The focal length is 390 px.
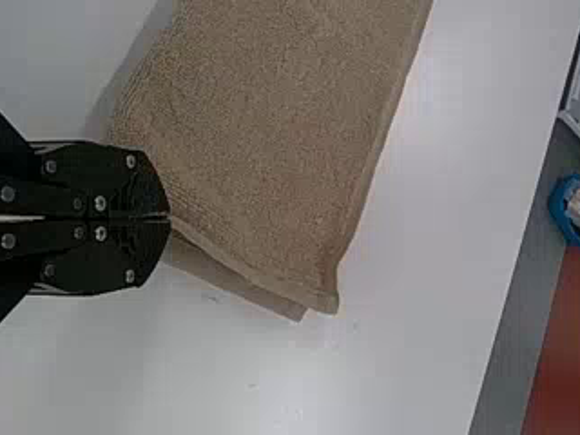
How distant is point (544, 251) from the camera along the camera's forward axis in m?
1.78

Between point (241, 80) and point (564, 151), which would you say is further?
point (564, 151)

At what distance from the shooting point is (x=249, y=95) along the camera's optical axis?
24.7cm

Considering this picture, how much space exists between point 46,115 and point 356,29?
21.0cm

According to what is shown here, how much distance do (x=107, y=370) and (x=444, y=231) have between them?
0.27m

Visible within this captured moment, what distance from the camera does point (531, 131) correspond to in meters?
0.40

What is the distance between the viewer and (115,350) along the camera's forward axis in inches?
8.47

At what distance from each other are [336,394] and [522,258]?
1732mm

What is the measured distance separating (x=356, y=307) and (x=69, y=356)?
18.3cm

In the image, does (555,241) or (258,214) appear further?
(555,241)

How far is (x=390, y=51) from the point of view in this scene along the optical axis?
0.30 meters

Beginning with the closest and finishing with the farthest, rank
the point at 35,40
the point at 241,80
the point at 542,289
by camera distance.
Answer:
the point at 35,40
the point at 241,80
the point at 542,289

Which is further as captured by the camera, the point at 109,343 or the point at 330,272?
the point at 330,272

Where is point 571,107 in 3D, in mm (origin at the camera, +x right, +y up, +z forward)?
(1311, 510, 1774)

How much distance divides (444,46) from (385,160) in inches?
5.04

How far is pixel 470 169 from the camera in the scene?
1.149 ft

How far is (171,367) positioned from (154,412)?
0.084ft

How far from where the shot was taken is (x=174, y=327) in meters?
0.23

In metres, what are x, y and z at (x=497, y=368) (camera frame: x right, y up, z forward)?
(0.863, -0.630, 1.603)

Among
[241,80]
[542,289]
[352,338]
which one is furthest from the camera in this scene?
[542,289]

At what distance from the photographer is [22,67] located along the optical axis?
19.9cm

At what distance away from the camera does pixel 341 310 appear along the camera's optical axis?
0.28 metres

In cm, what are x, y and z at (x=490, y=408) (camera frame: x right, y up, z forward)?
(82.1, -78.4, 157.9)
